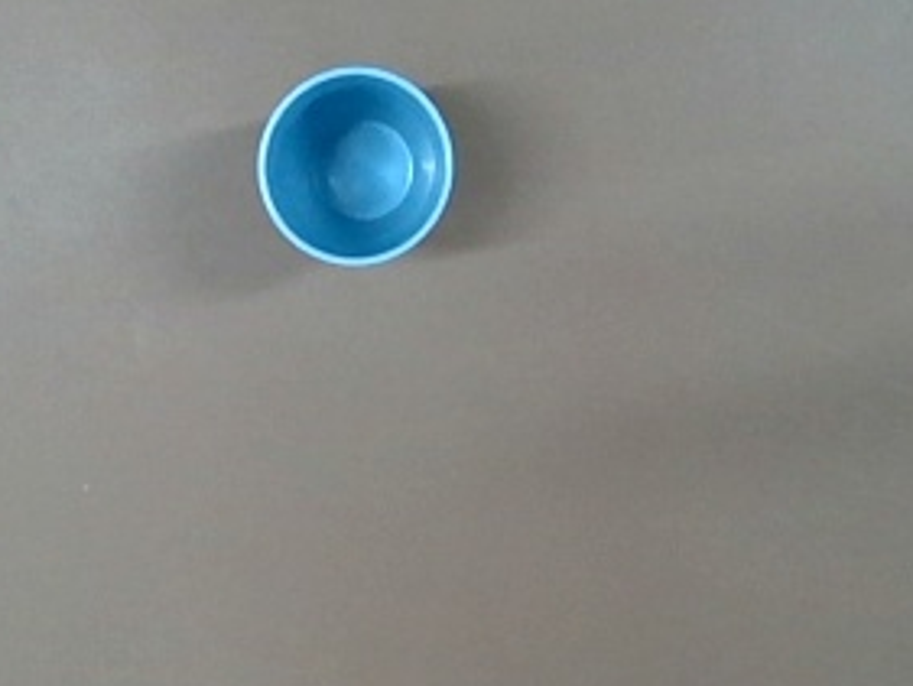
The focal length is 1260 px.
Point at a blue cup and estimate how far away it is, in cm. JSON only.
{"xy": [355, 151], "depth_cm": 57.8}
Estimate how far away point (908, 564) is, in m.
0.636
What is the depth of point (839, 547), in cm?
63.5
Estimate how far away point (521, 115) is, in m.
0.609
